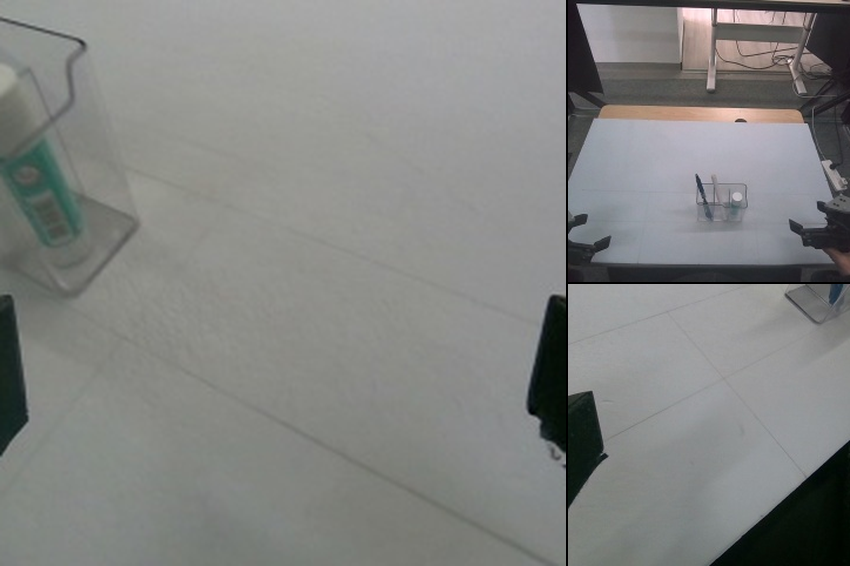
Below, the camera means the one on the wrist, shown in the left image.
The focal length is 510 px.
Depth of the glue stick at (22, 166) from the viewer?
About 0.178 m
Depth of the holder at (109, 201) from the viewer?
About 0.237 m
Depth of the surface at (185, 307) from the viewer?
About 0.237 m
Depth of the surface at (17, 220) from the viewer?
About 0.194 m
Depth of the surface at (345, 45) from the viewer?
About 0.362 m
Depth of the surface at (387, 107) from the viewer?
About 0.323 m
